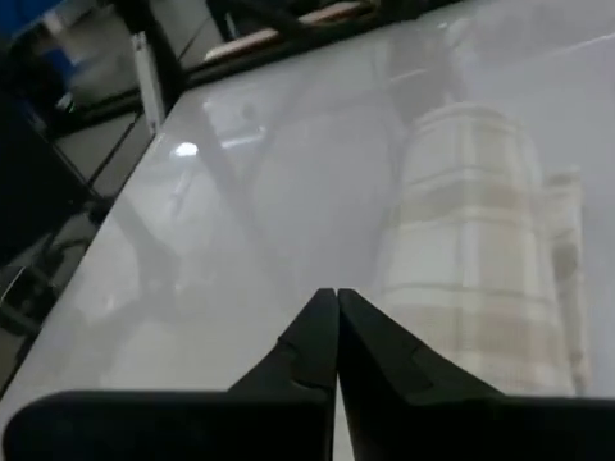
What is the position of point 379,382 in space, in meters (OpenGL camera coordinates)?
(0.012, -0.025, -0.067)

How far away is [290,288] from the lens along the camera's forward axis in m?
0.29

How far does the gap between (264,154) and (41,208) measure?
91.90 inches

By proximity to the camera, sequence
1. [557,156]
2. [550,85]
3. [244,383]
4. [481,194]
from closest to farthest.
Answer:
[244,383]
[481,194]
[557,156]
[550,85]

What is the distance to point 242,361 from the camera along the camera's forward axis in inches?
10.47

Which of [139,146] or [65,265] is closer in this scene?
[65,265]

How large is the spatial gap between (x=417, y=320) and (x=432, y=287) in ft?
0.06

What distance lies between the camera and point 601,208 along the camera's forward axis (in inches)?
10.13

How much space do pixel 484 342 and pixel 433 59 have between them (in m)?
0.38

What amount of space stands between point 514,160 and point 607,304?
0.09 m

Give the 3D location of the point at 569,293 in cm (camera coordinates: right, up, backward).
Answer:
(14.0, -3.4, -22.4)

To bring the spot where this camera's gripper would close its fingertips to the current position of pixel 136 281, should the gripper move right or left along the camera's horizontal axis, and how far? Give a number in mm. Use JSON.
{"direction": "left", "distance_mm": 159}

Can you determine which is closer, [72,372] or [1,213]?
[72,372]

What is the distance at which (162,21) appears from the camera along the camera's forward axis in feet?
2.05

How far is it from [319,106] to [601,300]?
340 mm

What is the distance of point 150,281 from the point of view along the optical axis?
35.4 cm

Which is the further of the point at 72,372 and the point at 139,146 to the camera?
the point at 139,146

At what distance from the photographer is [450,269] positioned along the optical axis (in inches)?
7.64

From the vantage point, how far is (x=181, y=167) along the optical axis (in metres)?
0.48

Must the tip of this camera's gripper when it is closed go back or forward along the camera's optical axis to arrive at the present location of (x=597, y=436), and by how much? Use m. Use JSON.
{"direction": "back", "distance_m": 0.074}

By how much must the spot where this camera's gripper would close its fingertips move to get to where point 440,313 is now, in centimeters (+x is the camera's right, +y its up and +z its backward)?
(5.0, -1.7, -7.2)

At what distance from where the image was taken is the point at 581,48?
38.3 centimetres

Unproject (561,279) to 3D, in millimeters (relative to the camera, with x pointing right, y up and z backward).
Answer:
(141, -27, -231)

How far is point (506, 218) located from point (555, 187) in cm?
9.6

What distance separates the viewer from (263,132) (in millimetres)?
473

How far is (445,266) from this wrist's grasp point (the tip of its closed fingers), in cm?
10.3

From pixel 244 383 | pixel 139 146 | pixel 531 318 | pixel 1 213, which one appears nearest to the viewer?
pixel 244 383
